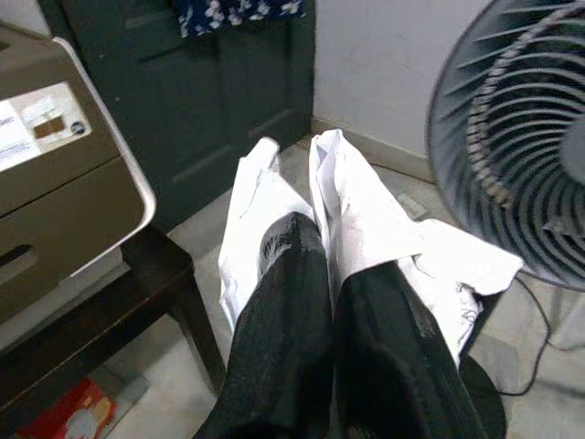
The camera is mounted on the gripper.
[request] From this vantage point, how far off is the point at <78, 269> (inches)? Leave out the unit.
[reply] 14.8
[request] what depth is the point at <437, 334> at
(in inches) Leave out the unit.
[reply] 2.4
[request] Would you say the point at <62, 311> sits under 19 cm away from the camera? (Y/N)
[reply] N
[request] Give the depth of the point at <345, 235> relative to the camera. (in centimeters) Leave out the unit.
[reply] 7.8
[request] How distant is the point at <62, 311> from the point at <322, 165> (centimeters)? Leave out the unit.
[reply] 47.0
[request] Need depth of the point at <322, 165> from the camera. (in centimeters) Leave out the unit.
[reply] 10.4
